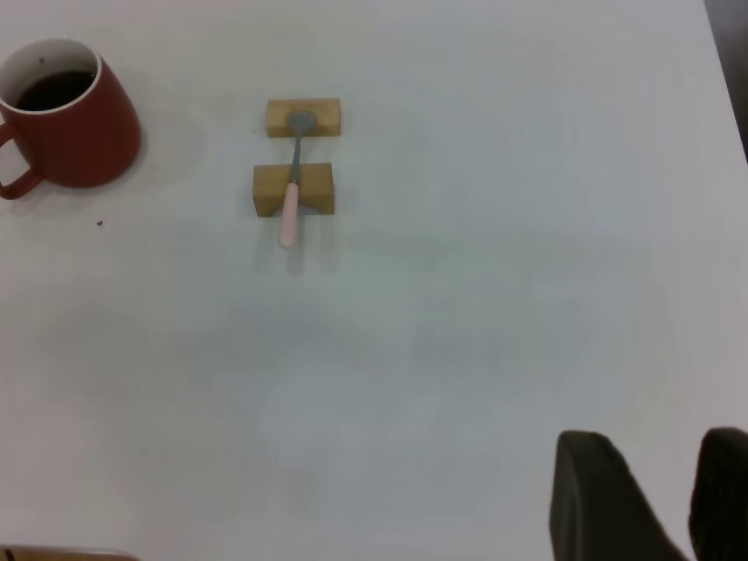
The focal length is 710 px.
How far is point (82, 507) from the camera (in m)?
0.46
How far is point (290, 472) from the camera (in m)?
0.47
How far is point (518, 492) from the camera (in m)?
0.47
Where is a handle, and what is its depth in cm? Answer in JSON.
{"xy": [286, 239], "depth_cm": 52.2}
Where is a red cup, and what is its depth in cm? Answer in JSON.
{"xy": [82, 143], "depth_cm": 54.7}
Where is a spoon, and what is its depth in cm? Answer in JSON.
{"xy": [299, 122], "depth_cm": 61.2}
